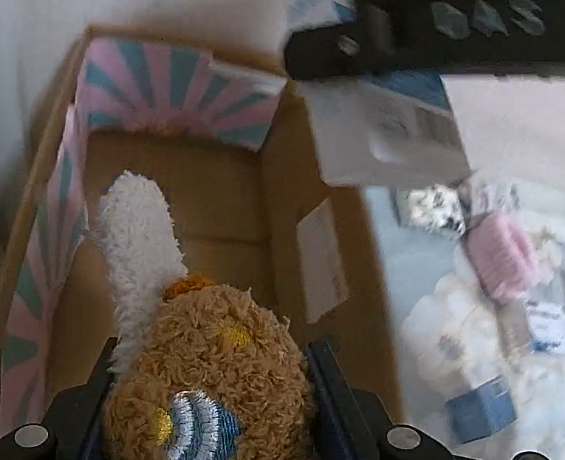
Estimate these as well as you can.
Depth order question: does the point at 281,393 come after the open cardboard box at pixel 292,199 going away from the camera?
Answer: No
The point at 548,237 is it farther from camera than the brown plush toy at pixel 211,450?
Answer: Yes
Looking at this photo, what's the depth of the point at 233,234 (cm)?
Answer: 32.1 centimeters
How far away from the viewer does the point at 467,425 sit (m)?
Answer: 0.300 meters
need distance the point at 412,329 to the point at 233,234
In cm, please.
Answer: 15.8 centimeters
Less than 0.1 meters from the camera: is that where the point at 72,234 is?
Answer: No
